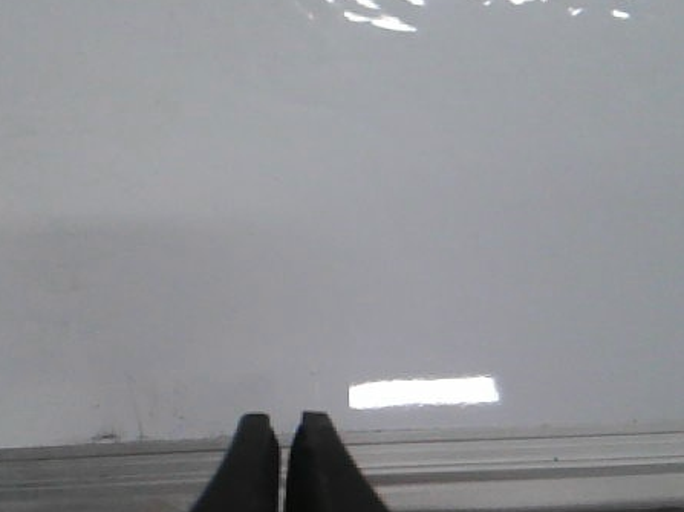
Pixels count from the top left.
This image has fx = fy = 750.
Question: Depth-wise, the spot at pixel x=188, y=352 or the spot at pixel x=462, y=55: which comes first?
Answer: The spot at pixel x=188, y=352.

Question: camera to the spot at pixel x=242, y=214 distance pls
(in cm)
Answer: Approx. 19.7 cm.

Question: What's the camera depth reading for the spot at pixel x=262, y=78? (in cm)
Answer: Approx. 20.7 cm.

Question: Would the spot at pixel x=294, y=64 be more than 27 cm from the camera in this shot?
Answer: No.

Question: What's the distance to the spot at pixel x=205, y=306 from the camera position? (in cm)
Answer: Approx. 19.1 cm.

Question: What's the depth to the spot at pixel x=273, y=370? (in cm)
Answer: Approx. 18.8 cm.

